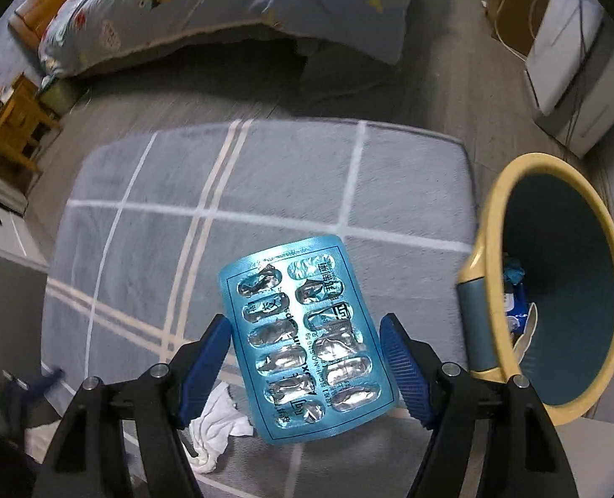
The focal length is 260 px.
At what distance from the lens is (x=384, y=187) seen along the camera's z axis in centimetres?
20.5

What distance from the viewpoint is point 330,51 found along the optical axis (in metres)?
0.42

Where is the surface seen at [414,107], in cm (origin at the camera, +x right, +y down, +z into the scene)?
(25.7, -34.0, 51.5)

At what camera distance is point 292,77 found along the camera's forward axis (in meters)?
0.58

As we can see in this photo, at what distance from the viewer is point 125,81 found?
29.46 inches

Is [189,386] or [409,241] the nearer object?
[189,386]

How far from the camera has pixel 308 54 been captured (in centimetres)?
42.0

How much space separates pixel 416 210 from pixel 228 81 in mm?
695

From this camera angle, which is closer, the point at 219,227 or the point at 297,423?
the point at 297,423

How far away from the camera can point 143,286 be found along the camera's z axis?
209 millimetres

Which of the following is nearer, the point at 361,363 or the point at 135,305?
the point at 361,363

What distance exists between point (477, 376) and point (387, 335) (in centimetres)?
10.3

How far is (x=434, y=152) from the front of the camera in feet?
0.69

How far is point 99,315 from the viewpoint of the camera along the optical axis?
0.21 metres

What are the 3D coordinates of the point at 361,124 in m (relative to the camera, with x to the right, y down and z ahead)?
(0.052, -0.121, 0.227)

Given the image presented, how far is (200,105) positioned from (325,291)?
700 mm

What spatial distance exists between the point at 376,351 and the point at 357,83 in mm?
601
